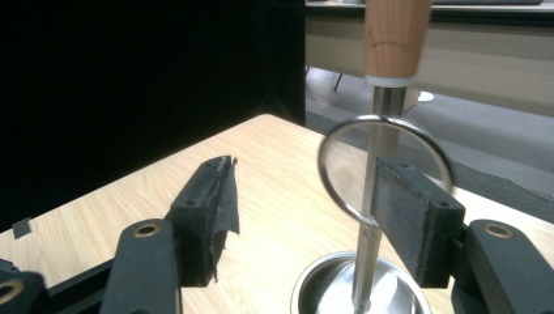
**Which sits further from the lens, pixel (528, 100) or pixel (362, 241)?**
Pixel (528, 100) is deeper.

**depth of pixel (528, 145)**
Looks like 1.68 m.

**Tell me which of pixel (251, 177) and pixel (501, 16) sits nearer to the lens.**
Should be pixel (251, 177).

**Where along the depth axis is pixel (443, 119), counting from the camera?**
2.02 m.

**Any idea how far pixel (501, 16) is from pixel (443, 119)?**
Just about 0.98 m.

**Depth reading at pixel (339, 58)?**
Its depth is about 1.65 m.

**What distance separates pixel (362, 241) from pixel (528, 100)?**
Around 1.53 m, point to point.

